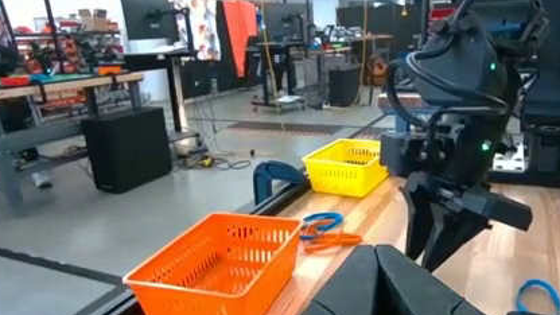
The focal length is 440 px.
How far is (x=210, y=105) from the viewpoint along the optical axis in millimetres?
5595

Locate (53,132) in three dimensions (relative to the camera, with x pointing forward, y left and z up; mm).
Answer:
(3530, 1682, 177)

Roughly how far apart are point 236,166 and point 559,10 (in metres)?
3.599

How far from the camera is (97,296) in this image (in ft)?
6.892

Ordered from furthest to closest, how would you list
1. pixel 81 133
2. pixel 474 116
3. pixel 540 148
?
1. pixel 81 133
2. pixel 540 148
3. pixel 474 116

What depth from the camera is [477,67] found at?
0.331m

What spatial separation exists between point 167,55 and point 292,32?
1.585 meters

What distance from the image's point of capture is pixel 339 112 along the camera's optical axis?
574.8 centimetres

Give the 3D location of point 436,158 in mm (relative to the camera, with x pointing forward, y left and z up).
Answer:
(380, -141, 0)

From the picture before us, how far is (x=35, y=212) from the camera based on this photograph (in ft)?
10.816

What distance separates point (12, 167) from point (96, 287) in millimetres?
1574

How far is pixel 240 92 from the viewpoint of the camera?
611.3 centimetres

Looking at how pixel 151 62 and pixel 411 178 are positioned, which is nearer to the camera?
pixel 411 178

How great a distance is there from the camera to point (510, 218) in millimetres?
334

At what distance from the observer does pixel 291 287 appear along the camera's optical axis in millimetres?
440

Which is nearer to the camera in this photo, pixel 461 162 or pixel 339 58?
pixel 461 162

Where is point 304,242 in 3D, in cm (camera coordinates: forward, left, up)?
(53.2, -3.2, -10.5)

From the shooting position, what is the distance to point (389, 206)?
624 millimetres

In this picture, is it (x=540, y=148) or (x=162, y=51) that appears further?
(x=162, y=51)

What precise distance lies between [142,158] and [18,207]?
0.906 m

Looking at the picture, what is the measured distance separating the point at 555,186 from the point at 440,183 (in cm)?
37.2

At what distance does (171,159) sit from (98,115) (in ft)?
2.201

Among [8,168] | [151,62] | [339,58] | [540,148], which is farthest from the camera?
[339,58]
